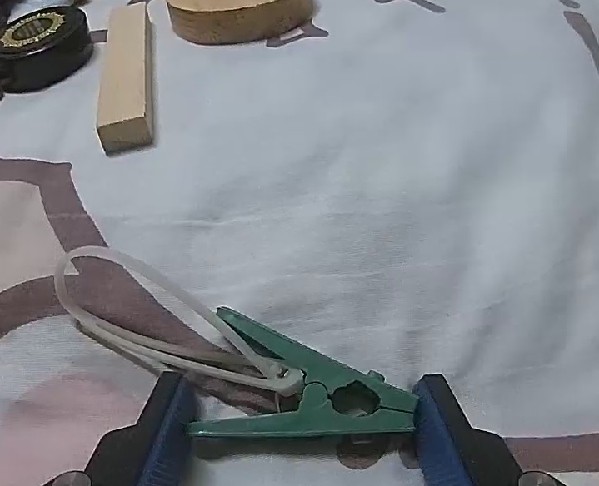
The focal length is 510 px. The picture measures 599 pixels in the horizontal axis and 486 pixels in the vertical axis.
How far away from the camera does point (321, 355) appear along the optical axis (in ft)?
0.368

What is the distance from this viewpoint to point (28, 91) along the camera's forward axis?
0.189 m

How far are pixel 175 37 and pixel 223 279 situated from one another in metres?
0.131

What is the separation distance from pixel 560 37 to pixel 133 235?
20.2 centimetres

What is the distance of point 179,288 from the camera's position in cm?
12.8

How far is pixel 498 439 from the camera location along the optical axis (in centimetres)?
8.7

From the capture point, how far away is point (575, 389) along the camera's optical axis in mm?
109

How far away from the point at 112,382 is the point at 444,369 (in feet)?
0.257

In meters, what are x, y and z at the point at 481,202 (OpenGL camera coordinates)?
(0.053, 0.012, -0.144)

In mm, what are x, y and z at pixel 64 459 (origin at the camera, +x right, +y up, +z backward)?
(-54, -49, -101)

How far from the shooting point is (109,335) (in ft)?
0.394

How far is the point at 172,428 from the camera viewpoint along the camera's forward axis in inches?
3.74

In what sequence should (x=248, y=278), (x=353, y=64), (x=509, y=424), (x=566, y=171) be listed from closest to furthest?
1. (x=509, y=424)
2. (x=248, y=278)
3. (x=566, y=171)
4. (x=353, y=64)

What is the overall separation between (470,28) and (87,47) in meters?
0.168

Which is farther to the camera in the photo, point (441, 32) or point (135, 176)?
point (441, 32)

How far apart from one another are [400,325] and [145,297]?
64mm

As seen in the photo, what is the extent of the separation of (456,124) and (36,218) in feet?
0.454

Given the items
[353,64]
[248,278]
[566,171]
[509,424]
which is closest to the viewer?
[509,424]

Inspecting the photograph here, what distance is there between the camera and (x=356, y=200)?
0.144 m

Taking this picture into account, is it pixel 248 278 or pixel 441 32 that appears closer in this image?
pixel 248 278

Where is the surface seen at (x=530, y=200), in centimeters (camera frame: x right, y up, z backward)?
(6.9, 1.3, -14.4)

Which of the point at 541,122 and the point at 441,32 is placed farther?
the point at 441,32

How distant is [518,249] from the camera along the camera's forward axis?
134 mm
